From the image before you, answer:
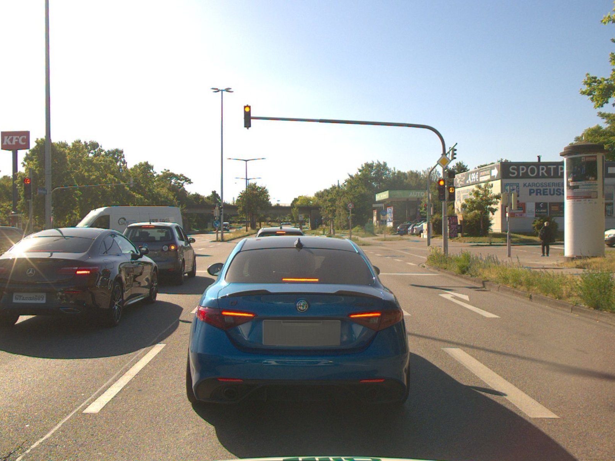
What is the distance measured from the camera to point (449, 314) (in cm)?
1141

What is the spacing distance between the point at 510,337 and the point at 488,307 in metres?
3.60

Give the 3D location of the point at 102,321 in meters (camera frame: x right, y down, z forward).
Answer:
(-3.07, 1.29, 9.23)

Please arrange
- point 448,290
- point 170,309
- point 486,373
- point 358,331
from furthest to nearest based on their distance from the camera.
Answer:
1. point 448,290
2. point 170,309
3. point 486,373
4. point 358,331

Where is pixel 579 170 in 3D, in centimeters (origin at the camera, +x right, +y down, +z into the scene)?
(983, -206, 2260)

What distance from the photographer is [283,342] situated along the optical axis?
453 centimetres

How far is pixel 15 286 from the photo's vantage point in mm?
8325

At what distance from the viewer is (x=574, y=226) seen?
22839 millimetres

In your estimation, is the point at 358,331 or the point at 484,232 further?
the point at 484,232

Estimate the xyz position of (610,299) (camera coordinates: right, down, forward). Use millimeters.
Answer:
(5305, 1155, 10938)

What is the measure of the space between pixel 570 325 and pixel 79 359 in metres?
7.68

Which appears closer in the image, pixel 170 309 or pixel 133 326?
pixel 133 326

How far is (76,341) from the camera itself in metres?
8.16

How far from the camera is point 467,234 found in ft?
182

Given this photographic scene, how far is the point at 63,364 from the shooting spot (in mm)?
6838

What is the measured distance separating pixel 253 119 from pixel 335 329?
2069 centimetres

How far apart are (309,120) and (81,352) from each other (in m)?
18.2

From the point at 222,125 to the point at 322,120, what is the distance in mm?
37974

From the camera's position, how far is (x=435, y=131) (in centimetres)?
2488

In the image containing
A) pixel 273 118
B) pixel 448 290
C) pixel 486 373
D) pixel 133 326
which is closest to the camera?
pixel 486 373

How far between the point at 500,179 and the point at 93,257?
51.5 meters

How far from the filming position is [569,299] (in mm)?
12581

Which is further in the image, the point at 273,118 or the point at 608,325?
the point at 273,118
